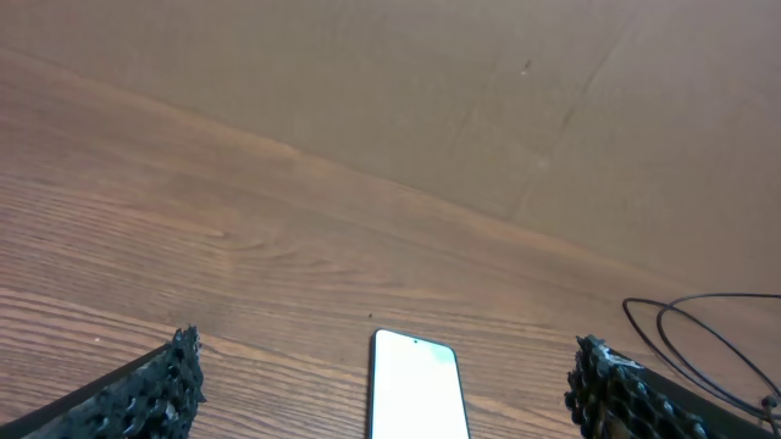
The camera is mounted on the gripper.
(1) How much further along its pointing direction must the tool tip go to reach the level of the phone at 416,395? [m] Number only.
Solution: 0.136
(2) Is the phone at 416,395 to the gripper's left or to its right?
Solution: right
